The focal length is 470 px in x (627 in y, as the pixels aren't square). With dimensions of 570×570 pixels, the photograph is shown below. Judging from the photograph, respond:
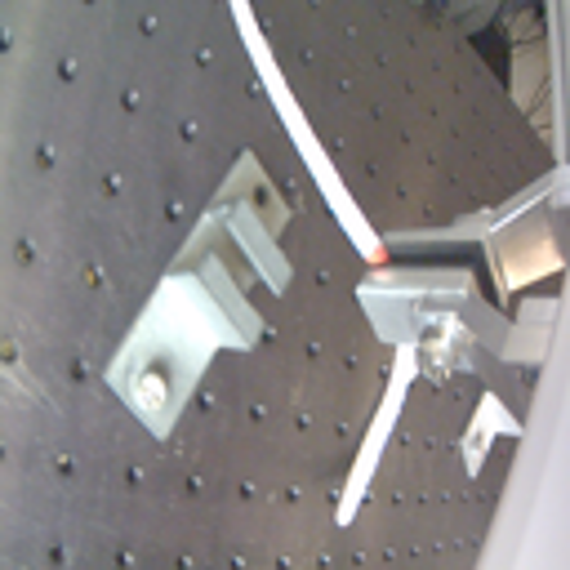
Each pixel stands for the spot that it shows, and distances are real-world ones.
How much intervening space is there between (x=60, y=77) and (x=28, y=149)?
0.89 inches

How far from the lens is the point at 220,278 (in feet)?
0.491

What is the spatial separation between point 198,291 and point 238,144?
0.189 feet

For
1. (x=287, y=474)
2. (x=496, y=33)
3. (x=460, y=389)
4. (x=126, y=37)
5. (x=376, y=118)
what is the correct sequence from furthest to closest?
(x=496, y=33), (x=460, y=389), (x=376, y=118), (x=287, y=474), (x=126, y=37)

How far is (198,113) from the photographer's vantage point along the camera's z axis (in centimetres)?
17.6

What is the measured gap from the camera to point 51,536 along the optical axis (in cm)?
13.9

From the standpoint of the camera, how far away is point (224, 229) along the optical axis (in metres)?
0.177

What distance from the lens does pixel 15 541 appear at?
132 millimetres

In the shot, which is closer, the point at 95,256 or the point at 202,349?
the point at 95,256

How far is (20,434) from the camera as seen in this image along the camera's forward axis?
0.135 metres

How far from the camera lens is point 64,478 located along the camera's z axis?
143 millimetres

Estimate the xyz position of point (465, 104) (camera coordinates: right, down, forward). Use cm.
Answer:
(12.3, -9.3, 29.4)

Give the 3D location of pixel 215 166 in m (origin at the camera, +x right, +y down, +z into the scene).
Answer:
(-0.026, -0.036, 0.181)

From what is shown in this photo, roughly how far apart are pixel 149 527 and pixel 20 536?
0.047 meters

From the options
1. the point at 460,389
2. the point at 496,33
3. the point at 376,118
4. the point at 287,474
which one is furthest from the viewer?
the point at 496,33

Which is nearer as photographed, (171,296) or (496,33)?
(171,296)

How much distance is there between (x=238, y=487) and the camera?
18.4 centimetres

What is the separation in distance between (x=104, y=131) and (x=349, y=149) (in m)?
0.119

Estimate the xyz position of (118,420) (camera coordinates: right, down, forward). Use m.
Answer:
(-0.057, 0.034, 0.155)

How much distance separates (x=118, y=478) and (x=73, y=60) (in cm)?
11.1

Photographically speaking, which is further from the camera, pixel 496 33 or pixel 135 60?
pixel 496 33

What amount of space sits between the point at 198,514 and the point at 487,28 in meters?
1.058

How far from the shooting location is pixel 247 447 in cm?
18.7
